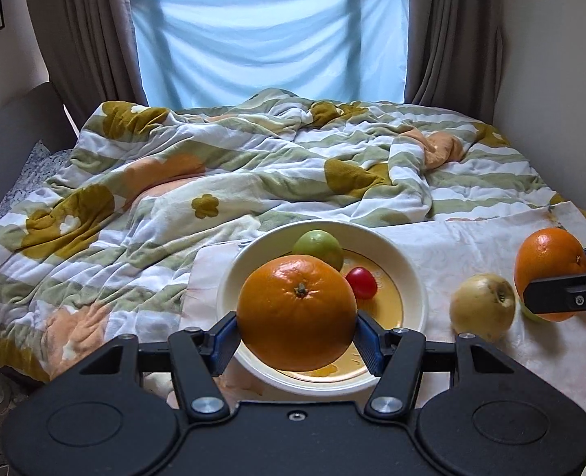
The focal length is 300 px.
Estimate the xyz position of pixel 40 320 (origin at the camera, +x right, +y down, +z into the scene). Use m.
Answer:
(-0.580, 0.182, 0.494)

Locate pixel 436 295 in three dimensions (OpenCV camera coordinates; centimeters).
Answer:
(15.3, 6.0, 29.4)

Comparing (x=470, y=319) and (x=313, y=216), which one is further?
(x=313, y=216)

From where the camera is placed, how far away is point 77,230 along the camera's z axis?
2.215ft

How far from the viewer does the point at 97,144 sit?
2.662 feet

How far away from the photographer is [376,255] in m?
0.32

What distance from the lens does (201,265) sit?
341mm

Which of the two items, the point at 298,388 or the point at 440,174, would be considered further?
the point at 440,174

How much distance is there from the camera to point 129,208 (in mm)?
749

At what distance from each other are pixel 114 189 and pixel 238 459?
860 millimetres

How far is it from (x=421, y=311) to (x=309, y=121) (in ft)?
2.97

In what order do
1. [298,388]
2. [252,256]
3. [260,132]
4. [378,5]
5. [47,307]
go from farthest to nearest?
[378,5]
[260,132]
[47,307]
[252,256]
[298,388]

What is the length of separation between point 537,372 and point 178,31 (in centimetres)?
161.0

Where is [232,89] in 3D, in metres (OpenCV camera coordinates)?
(-0.294, -0.720, 1.324)

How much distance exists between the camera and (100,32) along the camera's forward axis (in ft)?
2.84

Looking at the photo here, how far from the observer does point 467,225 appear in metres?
0.38

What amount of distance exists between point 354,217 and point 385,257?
332mm

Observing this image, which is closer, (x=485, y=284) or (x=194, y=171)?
(x=485, y=284)

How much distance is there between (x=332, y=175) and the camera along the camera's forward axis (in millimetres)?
710

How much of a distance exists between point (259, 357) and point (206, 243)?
54.7 cm

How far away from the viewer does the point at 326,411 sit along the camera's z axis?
0.197ft

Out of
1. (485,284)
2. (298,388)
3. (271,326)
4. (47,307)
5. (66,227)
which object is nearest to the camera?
(271,326)

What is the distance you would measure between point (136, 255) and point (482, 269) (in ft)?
2.12
